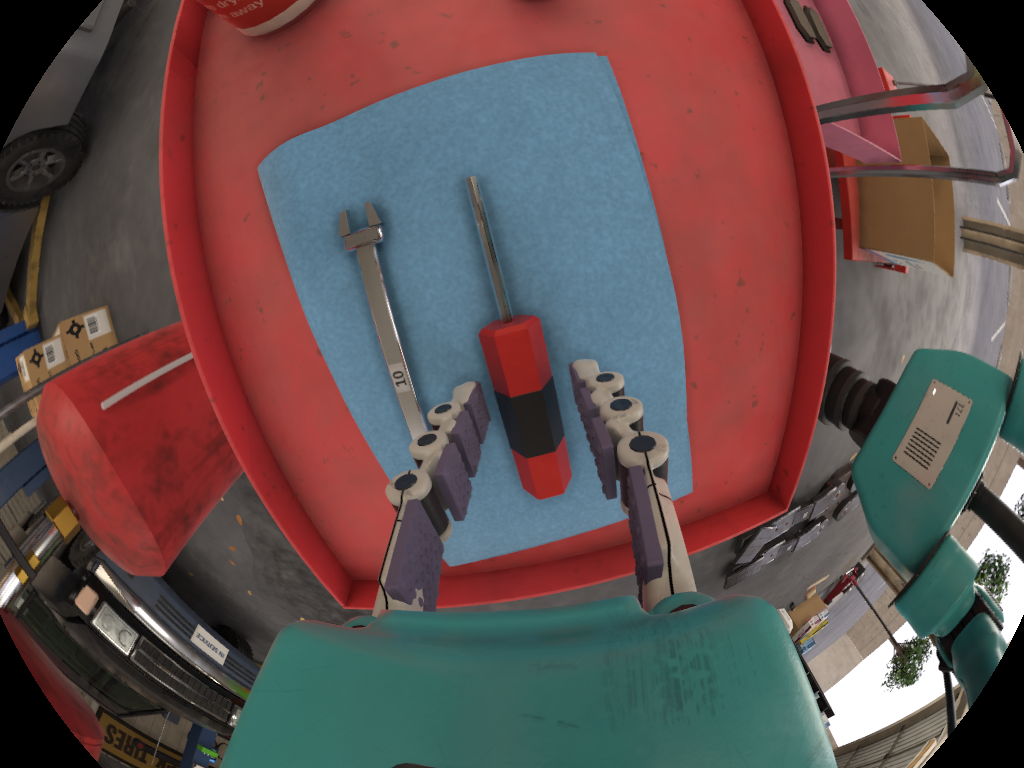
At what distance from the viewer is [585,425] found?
0.13 metres

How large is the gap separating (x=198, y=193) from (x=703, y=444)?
38.2cm

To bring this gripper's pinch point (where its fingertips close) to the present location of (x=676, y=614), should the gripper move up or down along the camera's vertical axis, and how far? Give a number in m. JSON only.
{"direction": "down", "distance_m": 0.019}

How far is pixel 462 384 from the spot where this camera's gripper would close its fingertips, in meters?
0.04

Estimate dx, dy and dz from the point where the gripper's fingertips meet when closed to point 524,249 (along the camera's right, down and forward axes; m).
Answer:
(-0.001, -0.077, 0.008)

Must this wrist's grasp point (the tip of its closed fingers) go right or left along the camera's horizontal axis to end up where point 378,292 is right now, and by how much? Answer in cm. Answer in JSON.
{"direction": "left", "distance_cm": 7.3}

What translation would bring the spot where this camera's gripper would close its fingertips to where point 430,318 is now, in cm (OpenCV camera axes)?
(-4.9, -4.5, 1.7)

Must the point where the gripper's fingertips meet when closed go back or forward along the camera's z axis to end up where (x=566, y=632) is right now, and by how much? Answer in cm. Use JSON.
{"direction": "back", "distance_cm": 11.2}

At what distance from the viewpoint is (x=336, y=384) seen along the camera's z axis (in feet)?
0.58

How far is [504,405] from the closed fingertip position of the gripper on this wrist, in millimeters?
20

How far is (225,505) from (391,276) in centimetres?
168.6

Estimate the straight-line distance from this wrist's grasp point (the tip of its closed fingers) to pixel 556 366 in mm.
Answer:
42

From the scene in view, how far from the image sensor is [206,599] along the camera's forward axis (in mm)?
1456

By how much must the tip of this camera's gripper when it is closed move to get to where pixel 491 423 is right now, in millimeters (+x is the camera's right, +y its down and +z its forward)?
(-19, 11, 42)

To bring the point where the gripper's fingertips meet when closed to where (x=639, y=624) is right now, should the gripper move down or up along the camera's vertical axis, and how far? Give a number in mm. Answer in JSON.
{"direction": "down", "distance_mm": 20}

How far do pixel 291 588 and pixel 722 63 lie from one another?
2.23 metres

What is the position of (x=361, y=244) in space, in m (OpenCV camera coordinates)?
(-0.072, -0.067, 0.142)

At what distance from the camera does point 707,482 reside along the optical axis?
0.23 metres

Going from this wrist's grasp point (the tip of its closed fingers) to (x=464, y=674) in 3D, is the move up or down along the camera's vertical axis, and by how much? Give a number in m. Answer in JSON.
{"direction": "down", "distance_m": 0.025}

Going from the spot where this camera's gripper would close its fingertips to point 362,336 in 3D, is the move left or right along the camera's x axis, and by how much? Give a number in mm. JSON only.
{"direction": "left", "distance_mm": 86}
